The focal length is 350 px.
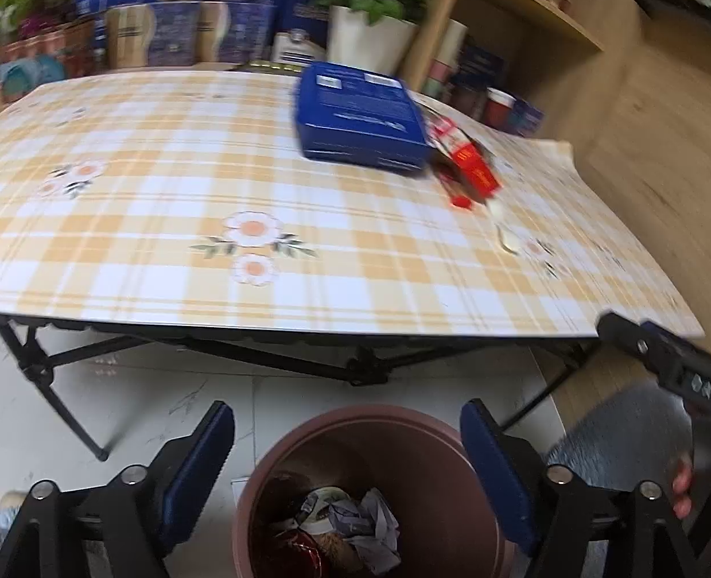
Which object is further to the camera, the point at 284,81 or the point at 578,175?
the point at 578,175

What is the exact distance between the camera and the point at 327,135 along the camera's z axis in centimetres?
29.4

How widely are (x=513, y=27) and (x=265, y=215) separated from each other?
1.08 meters

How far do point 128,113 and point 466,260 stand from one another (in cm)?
40.8

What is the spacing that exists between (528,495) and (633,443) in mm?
288

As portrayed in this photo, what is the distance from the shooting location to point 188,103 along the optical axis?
0.37 metres

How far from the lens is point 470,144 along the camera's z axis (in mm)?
320

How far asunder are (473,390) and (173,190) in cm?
78.8

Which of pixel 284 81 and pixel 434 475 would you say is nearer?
pixel 434 475

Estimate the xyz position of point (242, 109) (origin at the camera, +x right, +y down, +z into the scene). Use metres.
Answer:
(-0.137, -0.224, 0.382)

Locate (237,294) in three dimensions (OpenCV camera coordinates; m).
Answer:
(-0.063, 0.002, 0.184)

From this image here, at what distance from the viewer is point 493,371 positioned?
873mm

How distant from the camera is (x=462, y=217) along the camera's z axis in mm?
321

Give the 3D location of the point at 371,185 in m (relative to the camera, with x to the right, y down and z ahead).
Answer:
(0.015, -0.094, 0.312)

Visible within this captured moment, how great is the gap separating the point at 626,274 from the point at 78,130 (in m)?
0.72

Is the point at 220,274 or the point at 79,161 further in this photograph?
the point at 79,161

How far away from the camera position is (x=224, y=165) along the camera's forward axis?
274 millimetres

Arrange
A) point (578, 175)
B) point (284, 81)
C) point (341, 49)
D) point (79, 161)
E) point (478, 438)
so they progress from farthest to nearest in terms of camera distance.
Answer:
point (578, 175)
point (341, 49)
point (284, 81)
point (79, 161)
point (478, 438)

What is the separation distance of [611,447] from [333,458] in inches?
12.02

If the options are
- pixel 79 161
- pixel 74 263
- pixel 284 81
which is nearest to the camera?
pixel 74 263

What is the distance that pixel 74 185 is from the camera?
0.685 ft

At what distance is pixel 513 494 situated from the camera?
6.8 cm

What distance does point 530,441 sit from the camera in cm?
74.3
